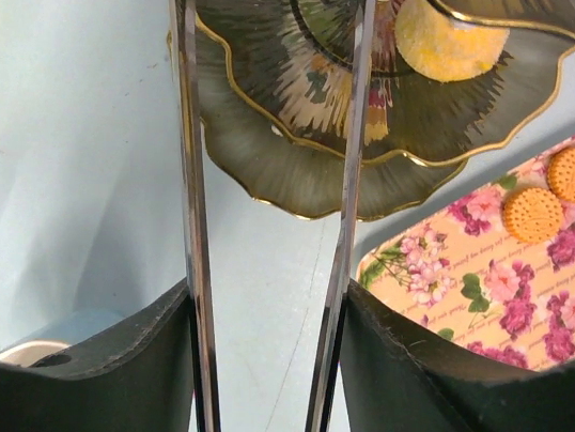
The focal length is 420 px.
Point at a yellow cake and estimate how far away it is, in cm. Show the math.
Location: (448, 50)
Opposite edges: (395, 21), (493, 64)
Size in pixels = sqrt((493 - 395)^2 + (64 - 21)^2) = 107 px
True size ≈ 5.6 cm
Distance from the camera = focal length * true size / size in pixels = 420 * 5.6 / 107 = 22.0 cm
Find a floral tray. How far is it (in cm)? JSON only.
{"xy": [512, 299], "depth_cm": 35.7}
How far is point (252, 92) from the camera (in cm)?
20.4
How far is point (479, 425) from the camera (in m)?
0.051
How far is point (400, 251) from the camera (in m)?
0.349
